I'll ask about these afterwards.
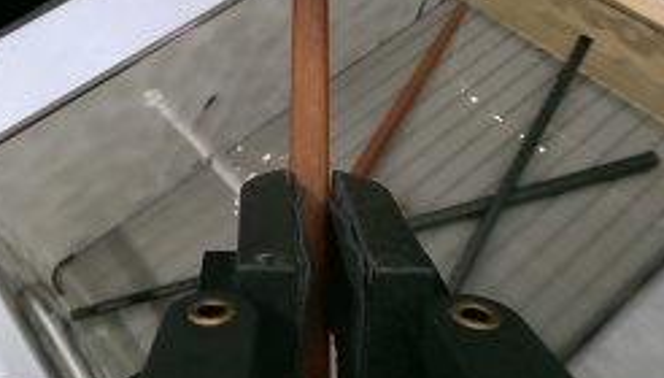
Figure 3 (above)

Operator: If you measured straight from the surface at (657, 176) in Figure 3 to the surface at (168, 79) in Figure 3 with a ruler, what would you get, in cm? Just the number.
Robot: 19.5
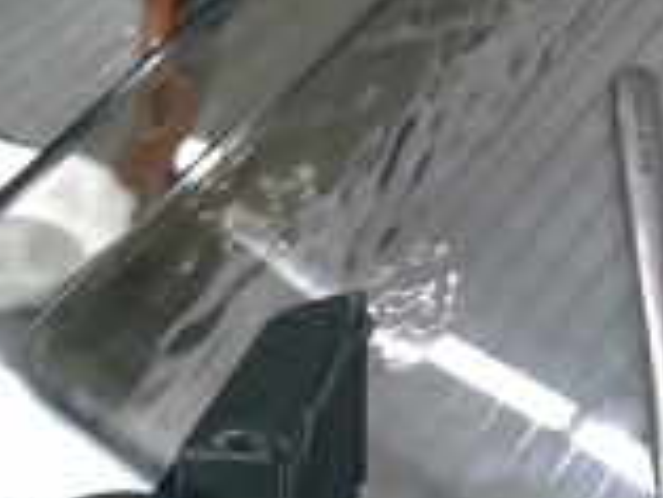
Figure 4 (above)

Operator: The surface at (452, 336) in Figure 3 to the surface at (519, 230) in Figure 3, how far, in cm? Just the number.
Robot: 18.0
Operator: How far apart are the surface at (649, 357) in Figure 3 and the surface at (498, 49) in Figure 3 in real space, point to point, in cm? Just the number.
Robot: 14.7
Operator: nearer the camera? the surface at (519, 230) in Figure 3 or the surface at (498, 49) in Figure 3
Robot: surface at (519, 230) in Figure 3
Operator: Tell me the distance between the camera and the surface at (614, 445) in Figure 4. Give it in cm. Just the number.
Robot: 20.3
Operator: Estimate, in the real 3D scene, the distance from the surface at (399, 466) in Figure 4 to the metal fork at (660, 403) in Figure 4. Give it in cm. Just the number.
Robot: 6.3
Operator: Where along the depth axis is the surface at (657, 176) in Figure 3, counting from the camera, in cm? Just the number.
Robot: 25.0
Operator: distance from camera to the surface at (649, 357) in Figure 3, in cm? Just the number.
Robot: 21.7
